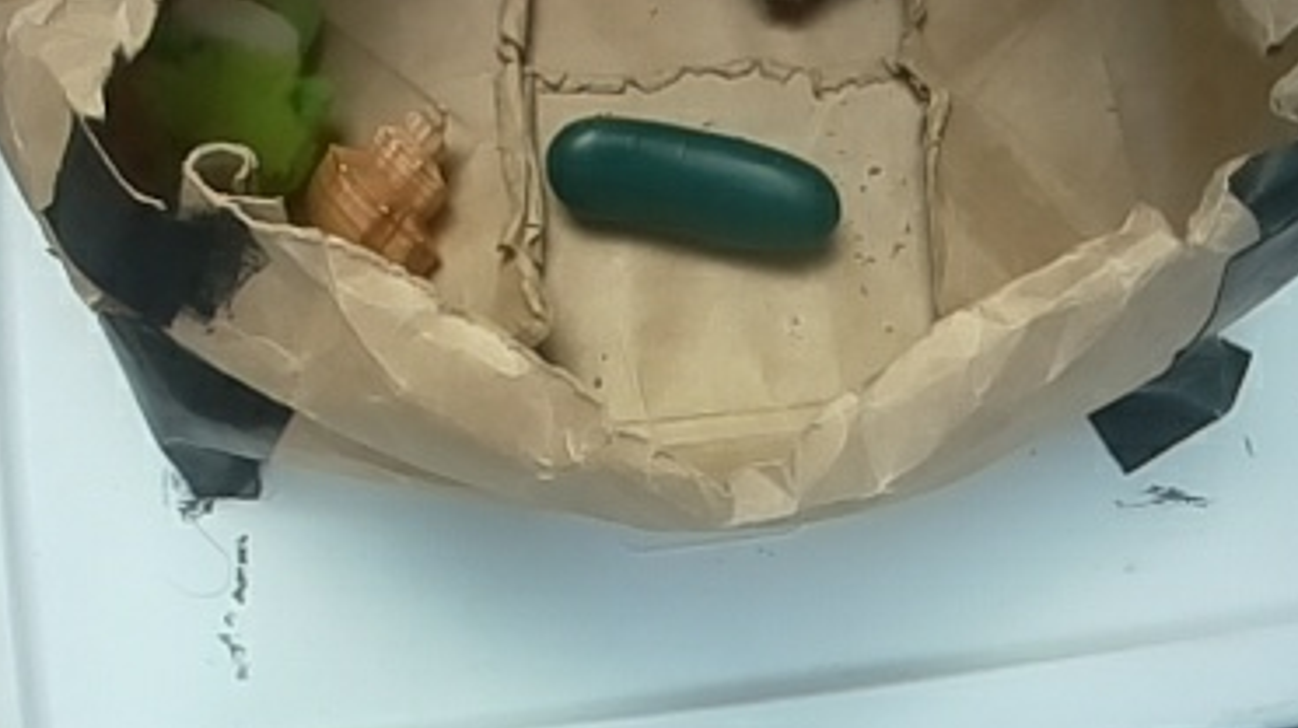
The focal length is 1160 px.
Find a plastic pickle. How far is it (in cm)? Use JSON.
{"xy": [694, 187], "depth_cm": 28.5}
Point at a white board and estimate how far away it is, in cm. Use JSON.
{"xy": [757, 628], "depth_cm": 29.4}
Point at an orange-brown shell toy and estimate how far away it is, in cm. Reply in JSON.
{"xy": [383, 187], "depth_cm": 27.8}
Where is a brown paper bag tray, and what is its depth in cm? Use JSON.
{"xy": [687, 421], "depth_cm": 29.8}
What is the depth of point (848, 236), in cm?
30.4
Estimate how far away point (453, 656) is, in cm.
29.5
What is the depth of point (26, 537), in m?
0.302
